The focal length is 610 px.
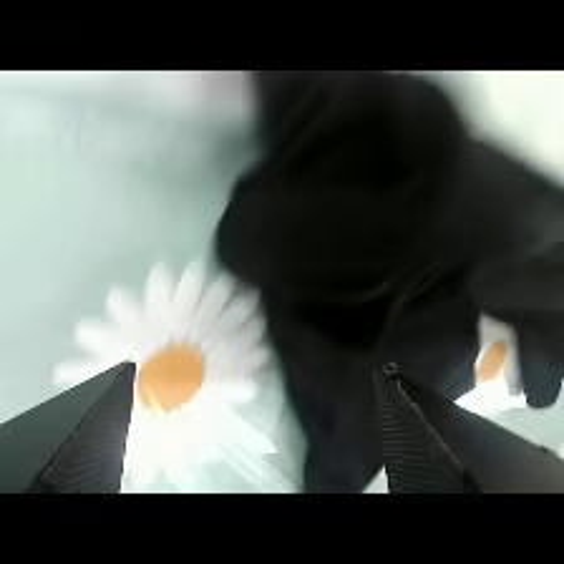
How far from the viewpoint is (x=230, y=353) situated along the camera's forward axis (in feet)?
1.040

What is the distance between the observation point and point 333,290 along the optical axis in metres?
0.352

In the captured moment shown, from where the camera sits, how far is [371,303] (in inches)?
14.66

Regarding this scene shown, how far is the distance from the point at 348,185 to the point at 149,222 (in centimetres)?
12.2

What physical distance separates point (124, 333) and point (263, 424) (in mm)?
114

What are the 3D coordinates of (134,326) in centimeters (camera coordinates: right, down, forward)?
(-5.8, 1.6, 27.6)

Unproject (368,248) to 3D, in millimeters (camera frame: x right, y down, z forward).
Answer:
(62, -26, 356)

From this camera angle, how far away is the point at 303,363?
355mm

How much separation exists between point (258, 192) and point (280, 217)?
0.070 feet

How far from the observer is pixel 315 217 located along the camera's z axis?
0.328 metres

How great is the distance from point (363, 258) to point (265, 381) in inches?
3.66

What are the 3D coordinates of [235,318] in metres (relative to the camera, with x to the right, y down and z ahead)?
(-0.014, 0.014, 0.313)

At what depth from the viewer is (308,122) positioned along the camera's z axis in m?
0.304

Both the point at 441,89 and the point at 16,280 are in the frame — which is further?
the point at 441,89

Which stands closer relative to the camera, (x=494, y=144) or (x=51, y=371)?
(x=51, y=371)

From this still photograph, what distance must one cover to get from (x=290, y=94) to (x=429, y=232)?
0.141 meters

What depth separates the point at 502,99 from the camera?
0.406 metres

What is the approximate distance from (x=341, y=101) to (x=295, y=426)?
0.190m

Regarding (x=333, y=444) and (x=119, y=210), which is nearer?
(x=119, y=210)

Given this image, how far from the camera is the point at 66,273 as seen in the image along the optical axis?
249 mm

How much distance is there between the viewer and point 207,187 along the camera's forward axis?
0.281 m
